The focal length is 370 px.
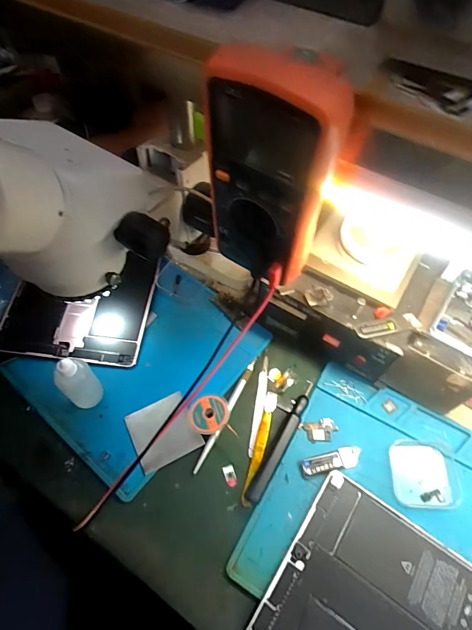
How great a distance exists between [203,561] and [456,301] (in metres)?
0.44

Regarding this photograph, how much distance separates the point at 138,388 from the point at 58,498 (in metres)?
0.13

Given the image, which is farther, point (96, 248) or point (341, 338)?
point (341, 338)

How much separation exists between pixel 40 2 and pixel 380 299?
408mm

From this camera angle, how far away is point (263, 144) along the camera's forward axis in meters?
0.23

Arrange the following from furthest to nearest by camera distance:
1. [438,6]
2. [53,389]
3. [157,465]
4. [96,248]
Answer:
[53,389] → [157,465] → [96,248] → [438,6]

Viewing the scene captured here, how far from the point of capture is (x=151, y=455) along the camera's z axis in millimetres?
379

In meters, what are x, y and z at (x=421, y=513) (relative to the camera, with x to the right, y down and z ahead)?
(0.180, 0.193, 0.356)

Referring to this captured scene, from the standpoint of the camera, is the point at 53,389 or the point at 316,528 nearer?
the point at 316,528

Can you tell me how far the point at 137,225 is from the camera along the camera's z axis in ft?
0.93

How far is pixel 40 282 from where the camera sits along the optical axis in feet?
0.98

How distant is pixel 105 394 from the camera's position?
0.42 meters

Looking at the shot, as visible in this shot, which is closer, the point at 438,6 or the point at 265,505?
the point at 438,6

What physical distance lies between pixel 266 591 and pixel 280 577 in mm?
17

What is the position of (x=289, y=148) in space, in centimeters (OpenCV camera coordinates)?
(3.2, -9.9, 21.8)

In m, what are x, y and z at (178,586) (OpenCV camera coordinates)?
(-0.051, 0.241, 0.325)

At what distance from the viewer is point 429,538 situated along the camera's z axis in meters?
0.34

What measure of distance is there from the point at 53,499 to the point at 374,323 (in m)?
0.37

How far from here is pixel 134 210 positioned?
29.5 cm

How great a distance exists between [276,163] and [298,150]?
0.067 ft

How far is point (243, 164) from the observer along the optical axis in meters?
0.24

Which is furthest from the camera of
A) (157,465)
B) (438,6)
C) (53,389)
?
(53,389)

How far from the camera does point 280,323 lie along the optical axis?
0.43 m
